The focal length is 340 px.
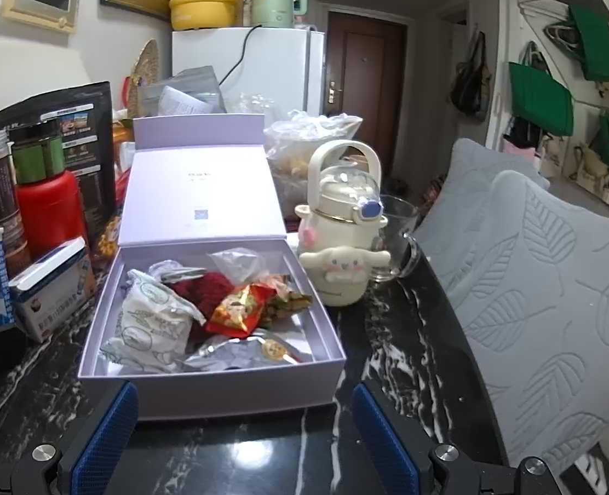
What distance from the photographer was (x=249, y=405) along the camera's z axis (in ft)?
0.86

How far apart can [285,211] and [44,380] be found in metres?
0.48

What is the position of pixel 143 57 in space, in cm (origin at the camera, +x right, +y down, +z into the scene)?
(-34.1, -45.4, 62.5)

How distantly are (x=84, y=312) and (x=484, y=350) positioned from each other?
0.57m

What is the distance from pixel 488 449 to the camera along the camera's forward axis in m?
0.25

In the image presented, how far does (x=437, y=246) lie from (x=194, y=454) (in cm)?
84.9

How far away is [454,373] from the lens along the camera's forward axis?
0.34 m

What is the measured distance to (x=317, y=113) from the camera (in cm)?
108.9

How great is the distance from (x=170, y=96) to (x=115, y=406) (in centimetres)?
69.7

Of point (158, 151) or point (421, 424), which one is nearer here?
point (421, 424)

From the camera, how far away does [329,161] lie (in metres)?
0.37

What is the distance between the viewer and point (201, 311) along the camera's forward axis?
0.32 meters

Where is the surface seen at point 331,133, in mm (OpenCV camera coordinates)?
(51, -200, 570)

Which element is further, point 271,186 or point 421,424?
point 271,186

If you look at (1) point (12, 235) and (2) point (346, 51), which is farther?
(2) point (346, 51)

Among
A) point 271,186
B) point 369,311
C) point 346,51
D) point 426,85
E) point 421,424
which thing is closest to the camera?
point 421,424

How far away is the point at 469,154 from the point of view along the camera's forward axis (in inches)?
36.09

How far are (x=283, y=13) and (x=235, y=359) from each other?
1.11m

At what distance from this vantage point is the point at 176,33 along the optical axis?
928 mm

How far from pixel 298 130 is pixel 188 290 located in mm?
355

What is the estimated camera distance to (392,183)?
145.12 inches

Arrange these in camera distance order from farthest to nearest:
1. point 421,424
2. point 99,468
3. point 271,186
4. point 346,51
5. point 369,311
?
point 346,51 → point 271,186 → point 369,311 → point 421,424 → point 99,468

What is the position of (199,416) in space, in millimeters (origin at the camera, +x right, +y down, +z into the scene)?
(-87, 144, 252)
